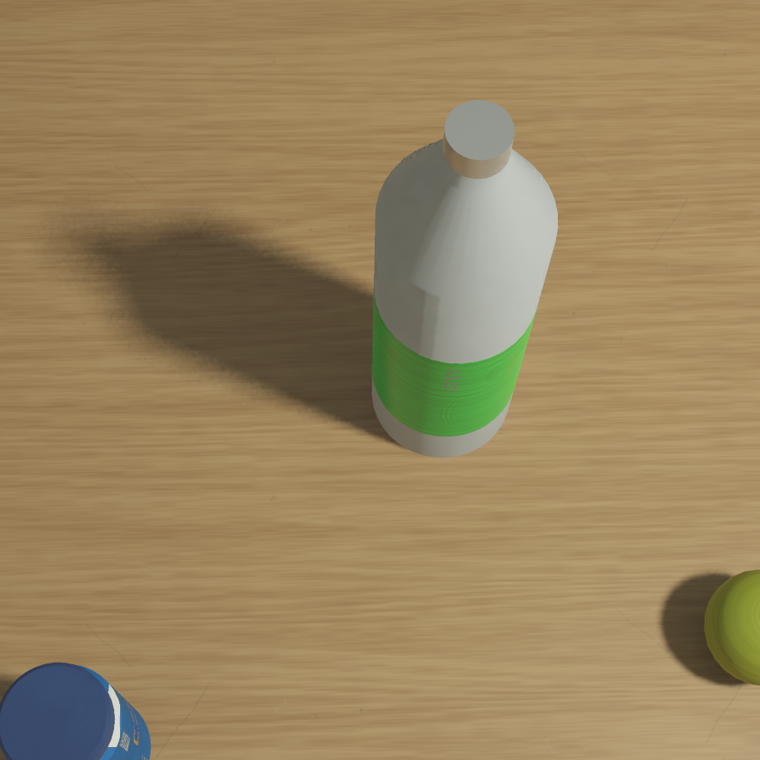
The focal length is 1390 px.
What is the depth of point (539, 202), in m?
0.646
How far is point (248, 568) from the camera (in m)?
0.840
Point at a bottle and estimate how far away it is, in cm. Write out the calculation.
Pixel: (457, 282)
Endpoints: (373, 276), (544, 280)
Apparent size = sqrt((544 - 373)**2 + (280 - 276)**2) = 171 px
True size ~ 8.6 cm
Distance = focal length * true size / apparent size = 1390 * 8.6 / 171 = 69.9 cm
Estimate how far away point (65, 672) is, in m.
0.688
